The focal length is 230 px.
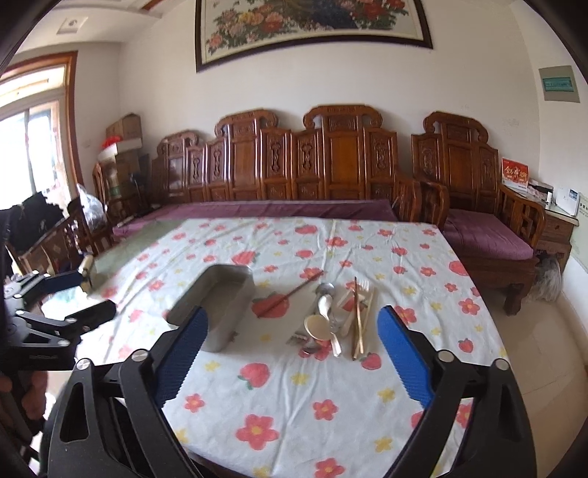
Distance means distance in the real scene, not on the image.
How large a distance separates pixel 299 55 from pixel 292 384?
5.801 feet

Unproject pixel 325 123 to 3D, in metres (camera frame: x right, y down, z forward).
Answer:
(0.212, -0.816, 1.313)

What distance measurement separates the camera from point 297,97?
51.74 inches

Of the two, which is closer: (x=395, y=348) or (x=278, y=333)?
(x=395, y=348)

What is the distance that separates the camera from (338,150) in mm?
1341

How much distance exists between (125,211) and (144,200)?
0.740 feet

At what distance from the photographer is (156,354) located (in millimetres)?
65

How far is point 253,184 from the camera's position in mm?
1561

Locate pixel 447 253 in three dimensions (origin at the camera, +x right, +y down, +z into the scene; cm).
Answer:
(46.8, 1.5, 56.8)

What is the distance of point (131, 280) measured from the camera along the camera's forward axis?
576mm

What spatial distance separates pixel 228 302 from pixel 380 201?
1.16m

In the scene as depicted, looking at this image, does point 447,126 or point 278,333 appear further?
point 447,126

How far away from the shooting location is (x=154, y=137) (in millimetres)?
1713

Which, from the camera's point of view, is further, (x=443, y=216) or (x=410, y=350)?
(x=443, y=216)

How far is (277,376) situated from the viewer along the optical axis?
0.31 m

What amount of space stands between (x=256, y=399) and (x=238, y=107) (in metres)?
1.76

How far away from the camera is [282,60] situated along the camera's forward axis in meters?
1.19

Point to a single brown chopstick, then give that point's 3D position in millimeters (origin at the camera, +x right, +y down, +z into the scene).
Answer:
(290,293), at (-4, 99, 494)
